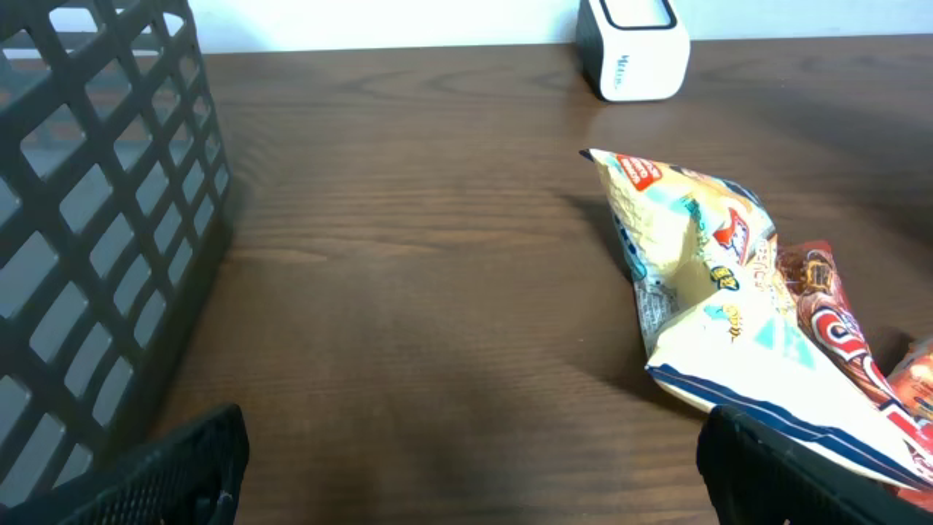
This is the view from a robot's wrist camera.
The distance from the gripper fingertips to the grey basket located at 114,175 is what, in metres? No need to be exact. Just the number.
=> 0.17
In this picture, the snack bag located at 734,356 is left of the gripper or right?
=> right
Forward gap along the gripper's axis between gripper tips and the snack bag located at 734,356, in metres? No need to be exact. Just the number.
=> 0.08
